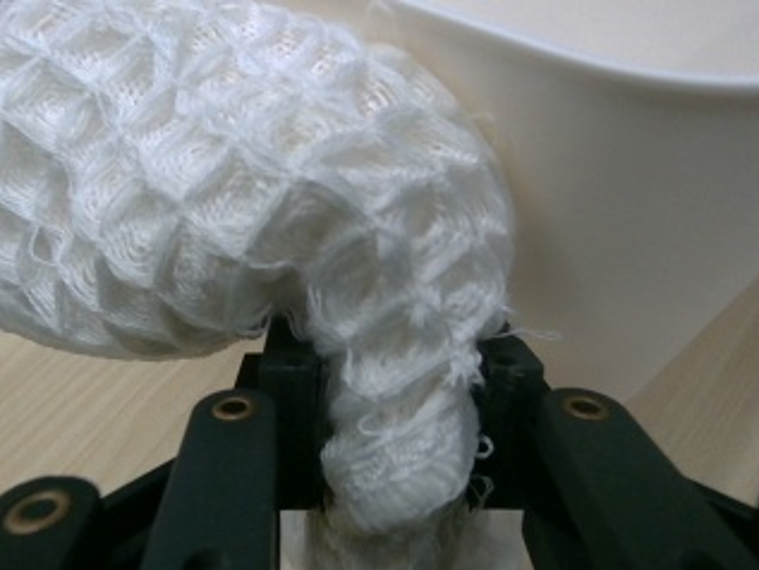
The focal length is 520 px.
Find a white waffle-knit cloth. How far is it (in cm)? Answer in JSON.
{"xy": [187, 204], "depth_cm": 7.5}
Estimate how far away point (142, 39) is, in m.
0.082
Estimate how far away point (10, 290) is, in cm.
8.4
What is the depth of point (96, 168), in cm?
7.9
